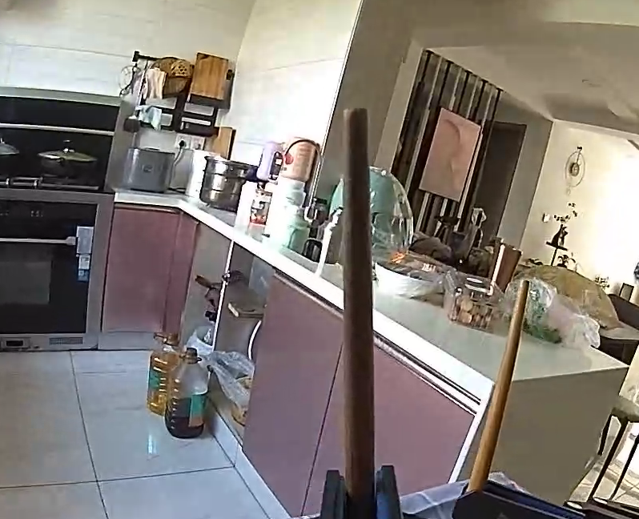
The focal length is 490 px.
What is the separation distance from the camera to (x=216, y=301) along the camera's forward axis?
1860 millimetres

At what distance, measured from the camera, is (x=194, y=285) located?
2.082 meters

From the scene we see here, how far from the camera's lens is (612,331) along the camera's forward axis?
193.5cm

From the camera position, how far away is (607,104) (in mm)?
3668

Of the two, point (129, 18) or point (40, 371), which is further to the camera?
point (129, 18)

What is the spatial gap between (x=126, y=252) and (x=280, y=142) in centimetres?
87.8

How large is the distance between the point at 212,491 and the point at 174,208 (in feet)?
4.279

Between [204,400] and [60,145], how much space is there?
4.872 feet

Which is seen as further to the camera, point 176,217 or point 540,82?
point 540,82

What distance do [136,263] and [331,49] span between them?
4.215 feet

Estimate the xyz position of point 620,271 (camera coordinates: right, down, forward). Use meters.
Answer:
(3.633, 0.003, 5.230)

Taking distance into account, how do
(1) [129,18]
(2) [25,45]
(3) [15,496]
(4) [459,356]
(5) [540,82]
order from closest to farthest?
(4) [459,356], (3) [15,496], (2) [25,45], (1) [129,18], (5) [540,82]

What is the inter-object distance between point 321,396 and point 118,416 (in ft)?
3.346

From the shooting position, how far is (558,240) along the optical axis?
451.4cm

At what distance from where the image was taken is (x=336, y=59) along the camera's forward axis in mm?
1830

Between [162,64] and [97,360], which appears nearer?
[97,360]

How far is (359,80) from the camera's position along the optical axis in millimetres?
1827

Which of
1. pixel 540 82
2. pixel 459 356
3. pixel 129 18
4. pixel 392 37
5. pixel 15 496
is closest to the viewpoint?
pixel 459 356

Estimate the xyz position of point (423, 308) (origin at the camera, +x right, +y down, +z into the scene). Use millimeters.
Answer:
(237, 110, 1111)

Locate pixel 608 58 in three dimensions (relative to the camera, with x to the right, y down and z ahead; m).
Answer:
(1.844, -1.449, 2.695)

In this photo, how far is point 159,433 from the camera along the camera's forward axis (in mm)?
1706

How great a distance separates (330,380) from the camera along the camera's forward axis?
1135 mm

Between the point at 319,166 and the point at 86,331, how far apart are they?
1.350 m
